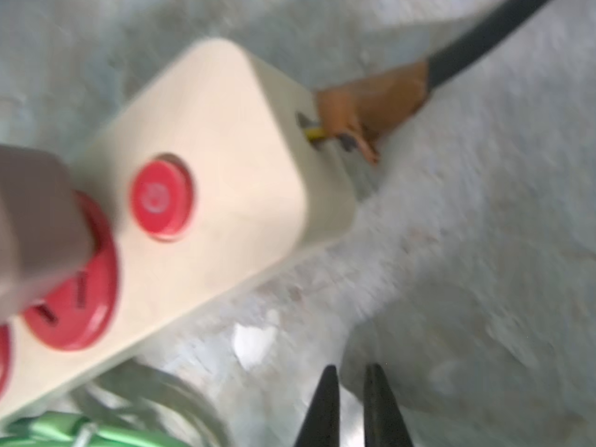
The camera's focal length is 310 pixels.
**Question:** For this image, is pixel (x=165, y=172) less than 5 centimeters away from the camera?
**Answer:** No

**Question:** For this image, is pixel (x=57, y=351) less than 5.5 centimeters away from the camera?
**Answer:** No

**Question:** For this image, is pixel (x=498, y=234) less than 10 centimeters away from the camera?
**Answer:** Yes

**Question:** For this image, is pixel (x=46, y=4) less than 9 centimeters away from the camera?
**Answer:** No

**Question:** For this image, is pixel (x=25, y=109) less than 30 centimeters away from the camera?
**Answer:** Yes

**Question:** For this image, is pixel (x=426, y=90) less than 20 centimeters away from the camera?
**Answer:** Yes

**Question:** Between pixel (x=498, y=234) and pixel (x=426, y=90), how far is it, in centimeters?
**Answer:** 4.1 centimeters

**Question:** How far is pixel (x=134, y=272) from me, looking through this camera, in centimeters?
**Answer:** 8.6 centimeters

